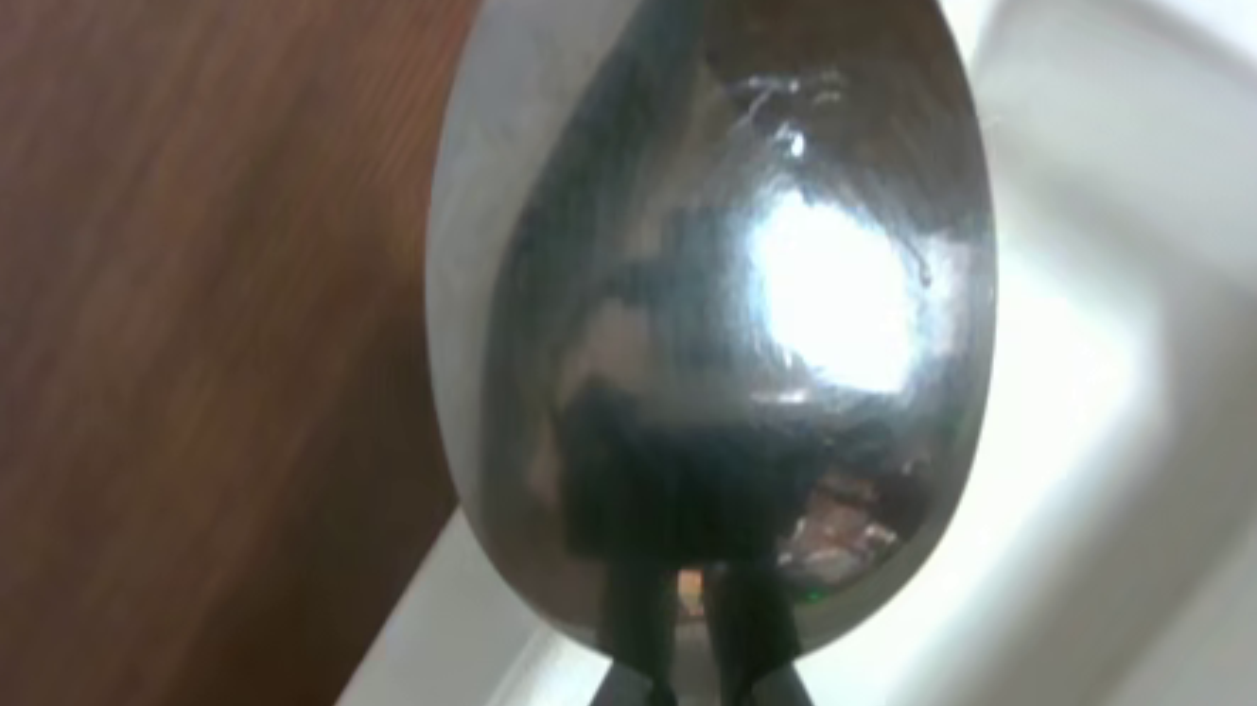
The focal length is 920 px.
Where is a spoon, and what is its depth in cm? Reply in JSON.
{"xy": [713, 222], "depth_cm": 7.4}
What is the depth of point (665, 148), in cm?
7.4
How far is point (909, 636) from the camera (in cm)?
16.4
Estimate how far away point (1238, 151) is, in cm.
11.8
